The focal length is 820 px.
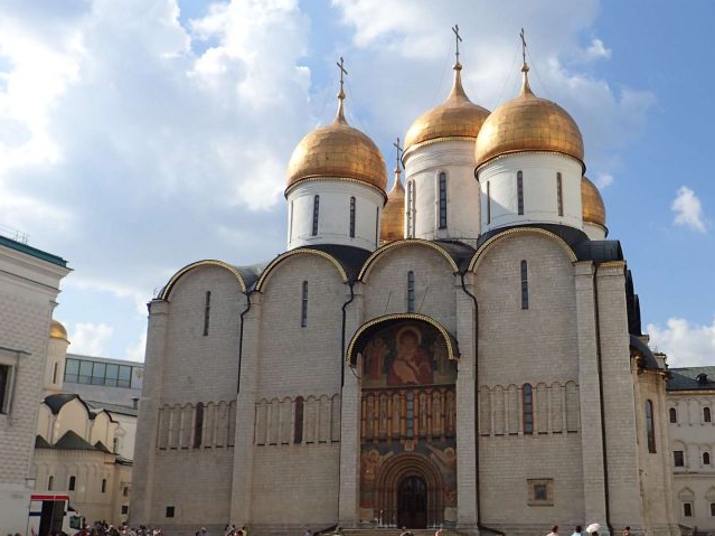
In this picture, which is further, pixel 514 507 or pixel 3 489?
pixel 514 507

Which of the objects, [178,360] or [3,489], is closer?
[3,489]

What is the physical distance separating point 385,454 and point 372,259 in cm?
771

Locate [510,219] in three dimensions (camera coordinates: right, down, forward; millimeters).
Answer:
(6239, -1954, 32893)

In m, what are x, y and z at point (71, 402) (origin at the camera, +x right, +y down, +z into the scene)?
(-15.17, 7.19, 45.02)

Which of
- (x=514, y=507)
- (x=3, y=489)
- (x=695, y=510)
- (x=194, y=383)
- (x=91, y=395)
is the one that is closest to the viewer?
(x=3, y=489)

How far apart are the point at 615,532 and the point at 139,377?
5402cm

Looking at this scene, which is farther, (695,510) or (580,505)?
(695,510)

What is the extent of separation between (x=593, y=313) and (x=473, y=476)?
7.17 meters

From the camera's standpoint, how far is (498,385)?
1158 inches

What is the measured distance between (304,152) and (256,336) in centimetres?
909

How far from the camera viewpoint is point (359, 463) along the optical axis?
3042cm

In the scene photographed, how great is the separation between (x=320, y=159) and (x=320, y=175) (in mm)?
740

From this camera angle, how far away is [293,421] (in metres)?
32.1

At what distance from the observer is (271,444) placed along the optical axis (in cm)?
3227

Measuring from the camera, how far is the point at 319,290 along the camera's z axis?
1317 inches

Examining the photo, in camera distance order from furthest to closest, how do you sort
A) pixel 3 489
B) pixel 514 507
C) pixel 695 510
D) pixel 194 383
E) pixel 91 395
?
pixel 91 395 → pixel 695 510 → pixel 194 383 → pixel 514 507 → pixel 3 489

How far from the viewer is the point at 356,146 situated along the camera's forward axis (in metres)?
37.3

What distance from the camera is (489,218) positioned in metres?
33.7

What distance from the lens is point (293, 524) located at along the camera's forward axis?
1221 inches

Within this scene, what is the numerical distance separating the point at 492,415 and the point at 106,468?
24855 mm

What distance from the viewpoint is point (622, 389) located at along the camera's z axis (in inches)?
1083

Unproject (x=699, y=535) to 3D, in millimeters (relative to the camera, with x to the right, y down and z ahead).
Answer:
(19527, 15274, 44723)
